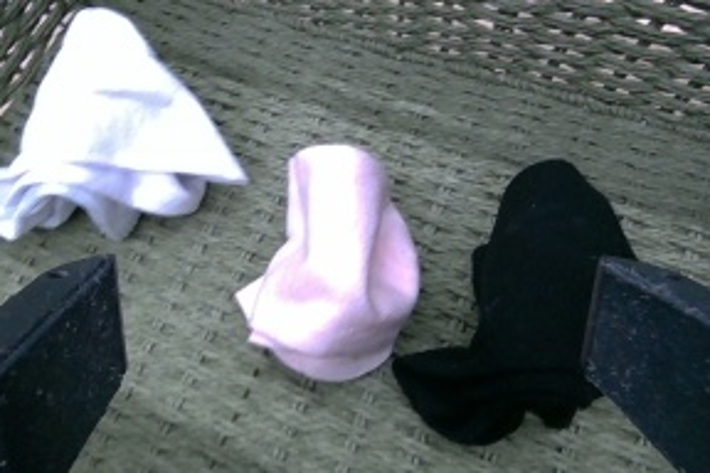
(1) Quick check: is the pink sock located at (336, 267) too wide for fingers that open to 13 cm?
(A) No
(B) Yes
Solution: A
(2) Is the pink sock located at (336, 267) to the right of the black sock located at (538, 294) or to the left of it, in the image?
(A) right
(B) left
Solution: B
(3) Determine whether the white sock located at (107, 129) must move left or right to become horizontally centred in the image.
(A) right
(B) left
Solution: A
